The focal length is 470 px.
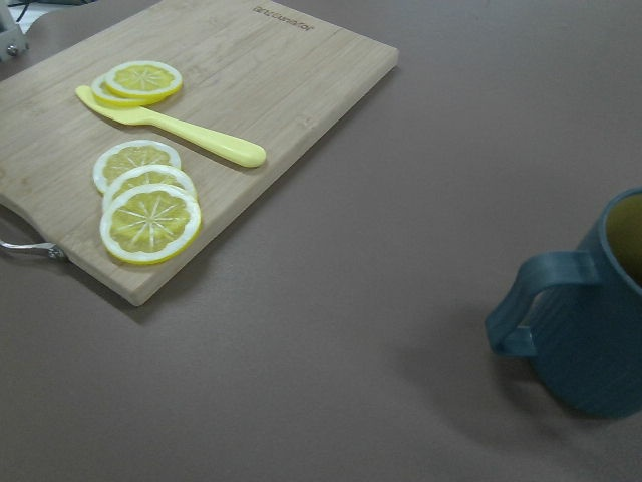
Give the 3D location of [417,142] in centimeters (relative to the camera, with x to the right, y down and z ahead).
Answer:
(7.9, -8.3, 38.3)

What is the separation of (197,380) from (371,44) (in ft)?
1.129

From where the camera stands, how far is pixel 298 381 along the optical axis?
0.832 ft

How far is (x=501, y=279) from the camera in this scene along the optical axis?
302 millimetres

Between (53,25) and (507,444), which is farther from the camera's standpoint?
(53,25)

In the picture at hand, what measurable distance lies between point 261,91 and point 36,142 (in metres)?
0.172

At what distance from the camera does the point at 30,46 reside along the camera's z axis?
42.7 cm

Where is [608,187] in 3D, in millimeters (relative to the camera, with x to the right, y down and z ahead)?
(223, -44, 362)

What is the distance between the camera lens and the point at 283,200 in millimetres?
335

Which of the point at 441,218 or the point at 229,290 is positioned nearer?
the point at 229,290

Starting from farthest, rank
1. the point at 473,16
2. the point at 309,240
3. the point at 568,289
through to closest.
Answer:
1. the point at 473,16
2. the point at 309,240
3. the point at 568,289

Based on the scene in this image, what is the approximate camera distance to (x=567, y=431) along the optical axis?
24.4 centimetres

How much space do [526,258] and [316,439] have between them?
0.604 ft

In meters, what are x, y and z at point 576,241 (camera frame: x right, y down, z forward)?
(0.178, -0.002, 0.326)

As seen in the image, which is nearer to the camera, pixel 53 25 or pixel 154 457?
pixel 154 457

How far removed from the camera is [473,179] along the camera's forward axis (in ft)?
1.181

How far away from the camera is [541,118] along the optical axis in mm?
412

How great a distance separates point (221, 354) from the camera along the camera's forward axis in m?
0.261

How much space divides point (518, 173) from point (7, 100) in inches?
15.86

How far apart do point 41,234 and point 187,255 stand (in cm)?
9.3

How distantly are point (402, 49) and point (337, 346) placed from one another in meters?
0.334

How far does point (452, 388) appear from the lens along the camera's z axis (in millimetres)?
256

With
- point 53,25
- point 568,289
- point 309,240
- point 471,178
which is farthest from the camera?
point 53,25
